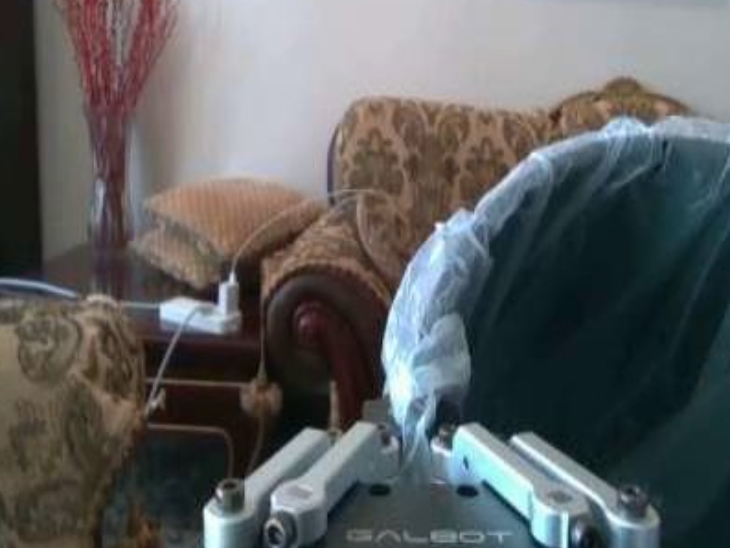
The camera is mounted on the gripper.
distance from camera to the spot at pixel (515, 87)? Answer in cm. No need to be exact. The spot at pixel (515, 87) sits about 221 cm away.
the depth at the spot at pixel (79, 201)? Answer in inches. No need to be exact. Roughly 91 in.
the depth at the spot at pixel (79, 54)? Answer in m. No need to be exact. Looks like 2.02 m.
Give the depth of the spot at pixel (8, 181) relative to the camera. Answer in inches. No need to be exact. It's 83 in away.
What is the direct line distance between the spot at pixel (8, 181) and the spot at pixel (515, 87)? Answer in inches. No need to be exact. Somewhere around 73 in.
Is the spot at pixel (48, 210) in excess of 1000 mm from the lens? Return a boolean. True
